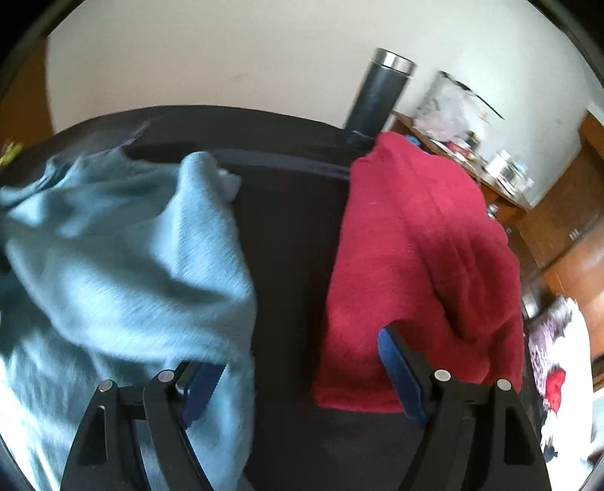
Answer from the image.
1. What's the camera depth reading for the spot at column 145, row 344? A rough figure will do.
3 in
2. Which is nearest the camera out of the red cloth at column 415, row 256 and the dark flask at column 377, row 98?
the red cloth
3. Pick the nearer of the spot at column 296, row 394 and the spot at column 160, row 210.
the spot at column 296, row 394
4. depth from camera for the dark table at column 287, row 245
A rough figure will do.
8 in
